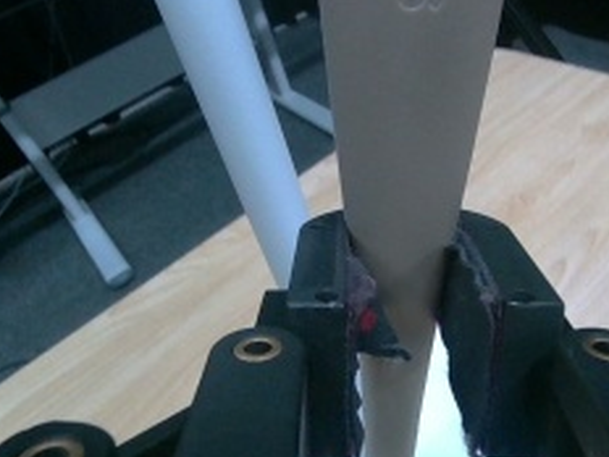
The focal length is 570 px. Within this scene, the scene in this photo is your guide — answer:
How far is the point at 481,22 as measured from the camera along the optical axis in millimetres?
69

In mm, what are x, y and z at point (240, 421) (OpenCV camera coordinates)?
(-7, 20, 60)

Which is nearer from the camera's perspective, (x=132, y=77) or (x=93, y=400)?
(x=93, y=400)

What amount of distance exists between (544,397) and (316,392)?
0.104ft

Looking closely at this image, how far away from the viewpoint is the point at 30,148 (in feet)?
4.851

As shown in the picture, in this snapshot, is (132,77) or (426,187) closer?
(426,187)

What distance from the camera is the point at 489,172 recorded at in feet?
1.558

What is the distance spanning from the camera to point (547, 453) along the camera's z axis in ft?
0.252

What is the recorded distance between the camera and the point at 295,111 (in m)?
1.756

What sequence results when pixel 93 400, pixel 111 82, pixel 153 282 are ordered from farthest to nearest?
pixel 111 82 → pixel 153 282 → pixel 93 400

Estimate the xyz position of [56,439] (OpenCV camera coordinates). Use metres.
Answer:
(-0.026, 0.023, 0.062)

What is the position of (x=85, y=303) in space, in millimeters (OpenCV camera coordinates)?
(-522, 180, 1403)

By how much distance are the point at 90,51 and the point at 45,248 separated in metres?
0.551

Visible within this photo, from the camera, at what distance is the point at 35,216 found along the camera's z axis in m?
1.747

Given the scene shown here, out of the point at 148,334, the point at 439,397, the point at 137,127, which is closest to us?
the point at 439,397

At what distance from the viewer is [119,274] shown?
1.392m

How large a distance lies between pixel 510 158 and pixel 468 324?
42.9 cm

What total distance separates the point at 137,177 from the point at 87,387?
140.6 centimetres

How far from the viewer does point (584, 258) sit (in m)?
0.380

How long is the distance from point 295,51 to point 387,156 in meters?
2.064

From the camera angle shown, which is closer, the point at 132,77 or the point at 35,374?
the point at 35,374

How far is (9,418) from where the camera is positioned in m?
0.425
